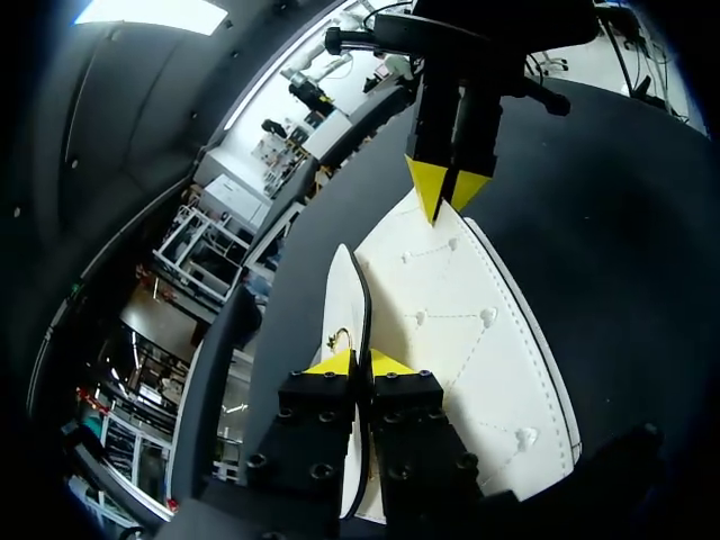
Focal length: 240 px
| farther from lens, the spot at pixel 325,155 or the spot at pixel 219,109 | The spot at pixel 219,109. |
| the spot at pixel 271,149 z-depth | 4.74 meters. |
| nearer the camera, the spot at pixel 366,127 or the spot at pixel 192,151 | The spot at pixel 366,127. |
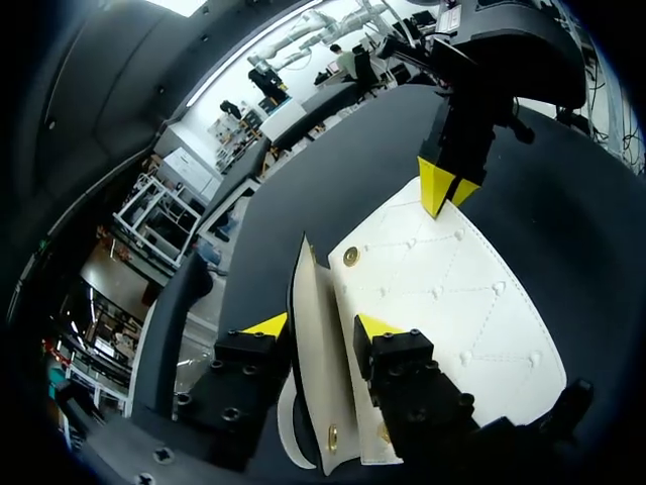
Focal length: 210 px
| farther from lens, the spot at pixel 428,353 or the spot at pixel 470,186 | The spot at pixel 470,186. |
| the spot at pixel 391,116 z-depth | 0.43 meters. |
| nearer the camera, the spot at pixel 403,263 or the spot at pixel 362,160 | The spot at pixel 403,263. |
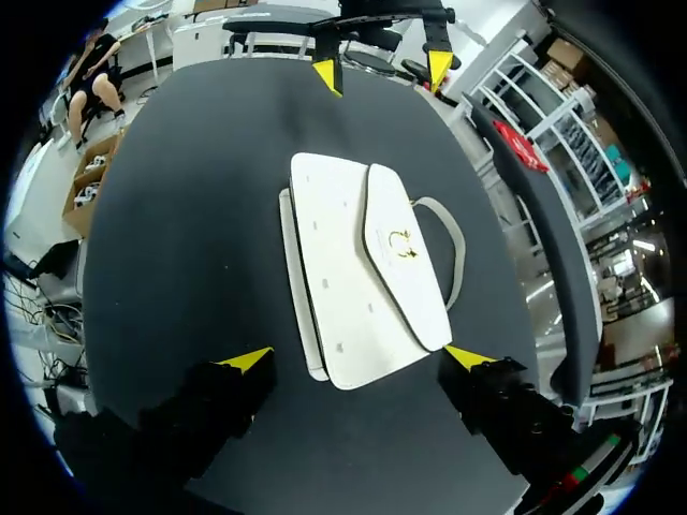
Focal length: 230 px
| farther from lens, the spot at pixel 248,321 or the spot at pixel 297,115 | The spot at pixel 297,115. |
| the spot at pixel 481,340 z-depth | 0.28 meters. |
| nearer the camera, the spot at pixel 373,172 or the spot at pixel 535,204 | The spot at pixel 373,172. |
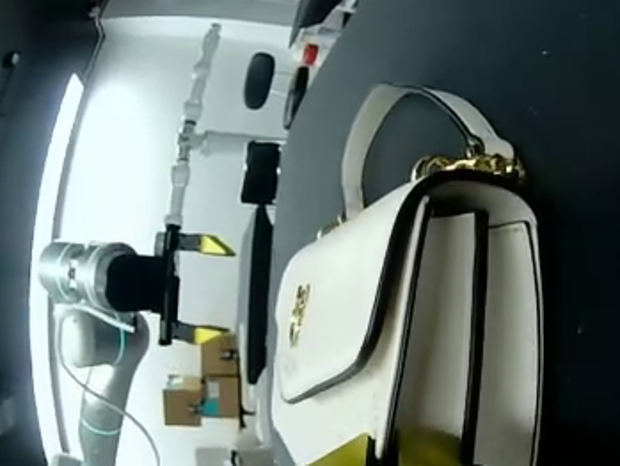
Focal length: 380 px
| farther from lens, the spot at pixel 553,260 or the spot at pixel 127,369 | The spot at pixel 127,369. |
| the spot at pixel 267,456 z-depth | 2.50 meters. |
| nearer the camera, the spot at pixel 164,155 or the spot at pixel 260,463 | The spot at pixel 260,463. |
